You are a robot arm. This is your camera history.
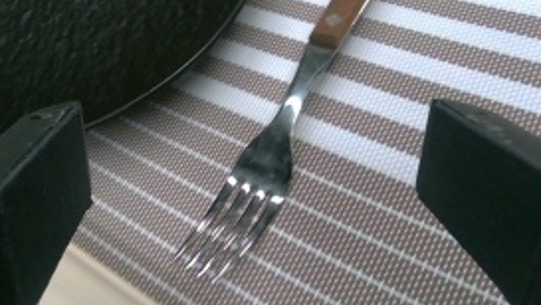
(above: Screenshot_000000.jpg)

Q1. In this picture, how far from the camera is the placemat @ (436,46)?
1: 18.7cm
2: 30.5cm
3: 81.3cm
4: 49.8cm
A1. 1: 18.7cm

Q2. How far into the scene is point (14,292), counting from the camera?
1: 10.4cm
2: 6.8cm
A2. 2: 6.8cm

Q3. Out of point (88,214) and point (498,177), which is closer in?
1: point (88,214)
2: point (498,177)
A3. 2: point (498,177)

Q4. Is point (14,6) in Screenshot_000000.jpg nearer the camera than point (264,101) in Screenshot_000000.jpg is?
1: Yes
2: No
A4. 2: No

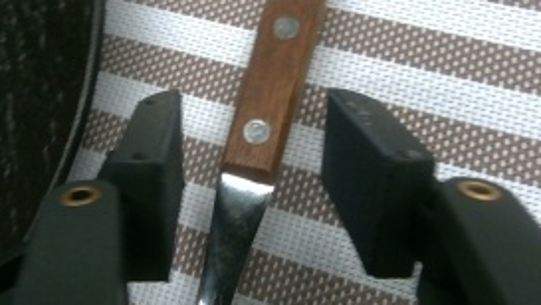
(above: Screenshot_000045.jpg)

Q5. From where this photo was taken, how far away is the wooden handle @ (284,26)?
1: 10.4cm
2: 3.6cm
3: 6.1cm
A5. 1: 10.4cm

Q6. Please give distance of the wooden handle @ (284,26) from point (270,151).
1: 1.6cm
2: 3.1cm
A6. 2: 3.1cm

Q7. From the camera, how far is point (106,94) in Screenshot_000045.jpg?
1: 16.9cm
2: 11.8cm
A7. 2: 11.8cm

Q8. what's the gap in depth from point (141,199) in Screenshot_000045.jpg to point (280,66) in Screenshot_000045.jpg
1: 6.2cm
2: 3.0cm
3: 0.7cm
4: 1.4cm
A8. 2: 3.0cm

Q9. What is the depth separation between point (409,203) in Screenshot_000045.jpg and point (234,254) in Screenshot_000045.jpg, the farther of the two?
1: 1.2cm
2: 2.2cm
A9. 2: 2.2cm

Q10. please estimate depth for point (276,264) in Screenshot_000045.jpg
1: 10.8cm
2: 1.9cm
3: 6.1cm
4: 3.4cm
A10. 1: 10.8cm

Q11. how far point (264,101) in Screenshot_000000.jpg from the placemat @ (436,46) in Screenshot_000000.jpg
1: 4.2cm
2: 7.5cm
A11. 2: 7.5cm

